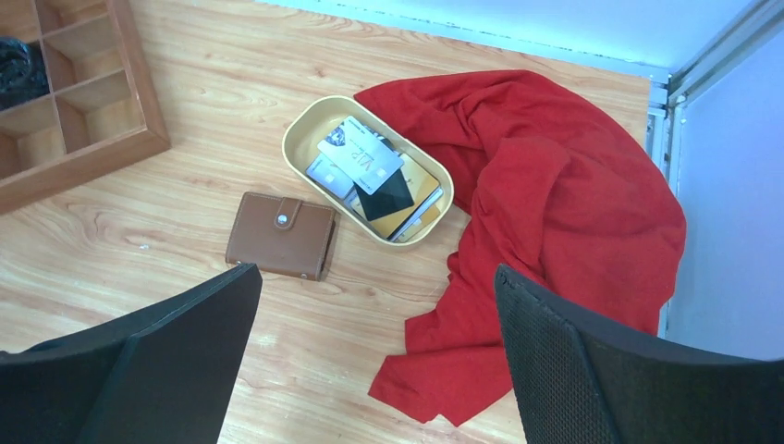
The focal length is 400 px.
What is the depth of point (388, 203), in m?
0.430
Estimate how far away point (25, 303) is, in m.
0.428
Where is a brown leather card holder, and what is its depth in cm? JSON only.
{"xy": [284, 227], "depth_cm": 42.2}
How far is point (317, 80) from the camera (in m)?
0.494
